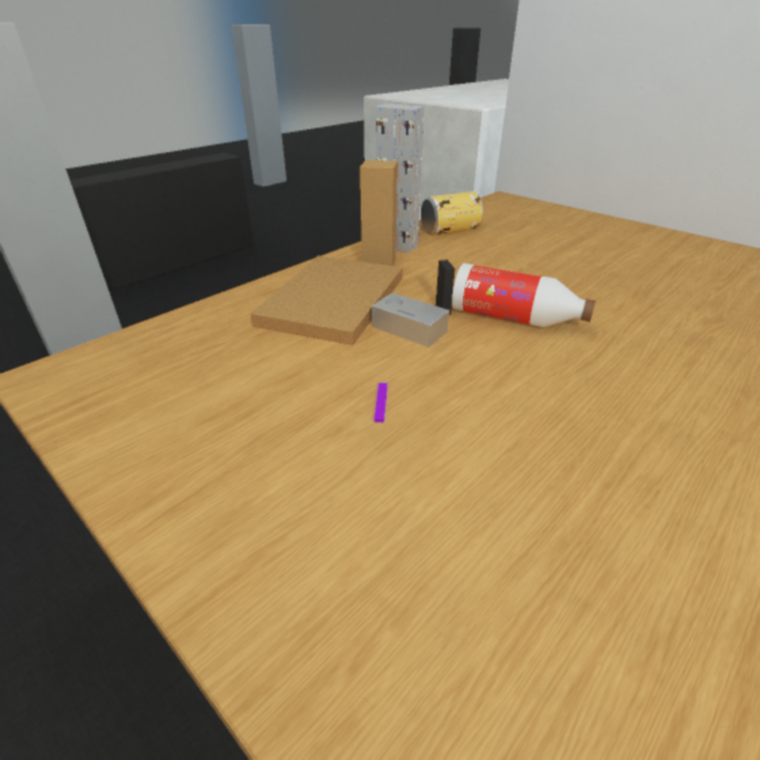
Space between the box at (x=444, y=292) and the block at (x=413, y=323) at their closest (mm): 34
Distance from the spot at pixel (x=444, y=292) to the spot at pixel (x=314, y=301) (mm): 190
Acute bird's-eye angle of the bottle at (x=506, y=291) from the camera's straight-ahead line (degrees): 66
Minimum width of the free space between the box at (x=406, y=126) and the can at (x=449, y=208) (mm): 52
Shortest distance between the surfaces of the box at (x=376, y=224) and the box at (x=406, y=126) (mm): 45
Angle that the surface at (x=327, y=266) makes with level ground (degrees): 0
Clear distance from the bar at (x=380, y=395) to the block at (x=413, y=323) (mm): 103
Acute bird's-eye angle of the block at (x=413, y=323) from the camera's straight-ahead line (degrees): 54
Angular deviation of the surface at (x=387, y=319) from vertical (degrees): 1
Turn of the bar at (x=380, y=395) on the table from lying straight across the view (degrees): 86
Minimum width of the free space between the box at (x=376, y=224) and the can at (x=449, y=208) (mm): 135
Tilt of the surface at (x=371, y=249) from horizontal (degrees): 90
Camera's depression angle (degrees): 36
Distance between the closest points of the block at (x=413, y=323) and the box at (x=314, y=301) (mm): 6
